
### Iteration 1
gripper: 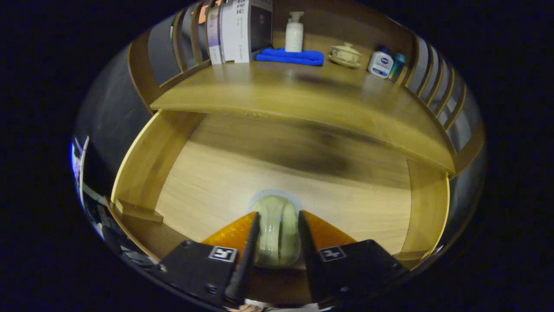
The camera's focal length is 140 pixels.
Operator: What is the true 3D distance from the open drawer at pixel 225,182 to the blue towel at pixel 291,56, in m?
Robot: 0.298

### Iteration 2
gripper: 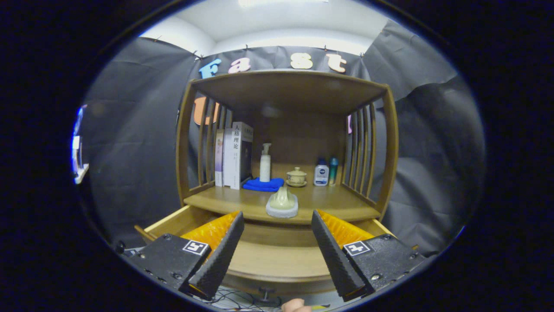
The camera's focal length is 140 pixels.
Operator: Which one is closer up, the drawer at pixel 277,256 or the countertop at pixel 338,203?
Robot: drawer
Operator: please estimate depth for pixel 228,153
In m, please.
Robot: 0.476
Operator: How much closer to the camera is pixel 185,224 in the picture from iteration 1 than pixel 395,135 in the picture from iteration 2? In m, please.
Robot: 0.083
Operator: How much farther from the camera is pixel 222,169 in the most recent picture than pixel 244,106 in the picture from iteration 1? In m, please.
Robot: 0.363
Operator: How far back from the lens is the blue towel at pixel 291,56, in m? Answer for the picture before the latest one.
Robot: 0.206
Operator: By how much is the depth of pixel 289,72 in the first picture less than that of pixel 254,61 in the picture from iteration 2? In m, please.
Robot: 0.765
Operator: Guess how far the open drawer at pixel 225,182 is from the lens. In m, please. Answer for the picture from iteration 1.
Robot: 0.210
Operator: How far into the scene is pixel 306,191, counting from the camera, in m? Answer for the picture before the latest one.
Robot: 0.204
